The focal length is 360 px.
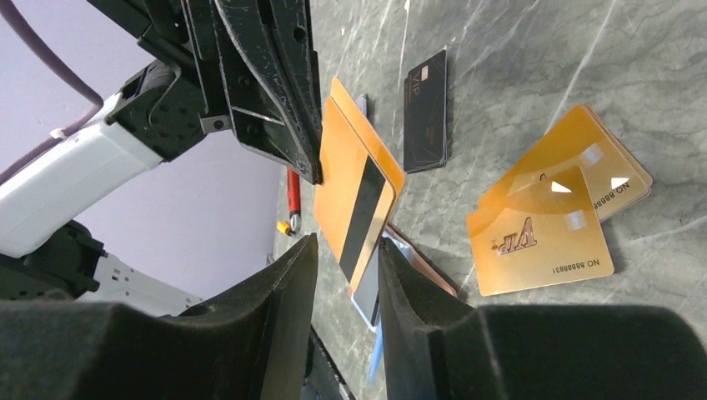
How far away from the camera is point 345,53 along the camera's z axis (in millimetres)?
490

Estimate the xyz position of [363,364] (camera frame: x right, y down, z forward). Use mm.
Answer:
(3, 179, 388)

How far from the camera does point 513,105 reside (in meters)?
0.221

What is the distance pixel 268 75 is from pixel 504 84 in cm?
14.5

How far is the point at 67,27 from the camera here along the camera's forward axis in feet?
2.119

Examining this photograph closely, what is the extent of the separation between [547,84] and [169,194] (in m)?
0.759

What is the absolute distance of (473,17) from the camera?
0.259m

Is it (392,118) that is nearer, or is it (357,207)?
(357,207)

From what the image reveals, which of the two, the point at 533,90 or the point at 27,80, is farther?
the point at 27,80

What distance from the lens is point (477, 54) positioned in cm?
25.3

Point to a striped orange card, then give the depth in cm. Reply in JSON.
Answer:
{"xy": [353, 192], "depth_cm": 15.0}

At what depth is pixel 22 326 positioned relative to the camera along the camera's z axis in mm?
32

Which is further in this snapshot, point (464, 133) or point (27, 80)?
point (27, 80)

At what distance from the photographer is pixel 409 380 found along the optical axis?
59 mm

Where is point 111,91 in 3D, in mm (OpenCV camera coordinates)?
(-479, -206, 690)

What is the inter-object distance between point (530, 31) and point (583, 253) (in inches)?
5.20

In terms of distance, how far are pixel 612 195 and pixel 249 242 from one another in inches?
31.29

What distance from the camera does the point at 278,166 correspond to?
0.841 metres
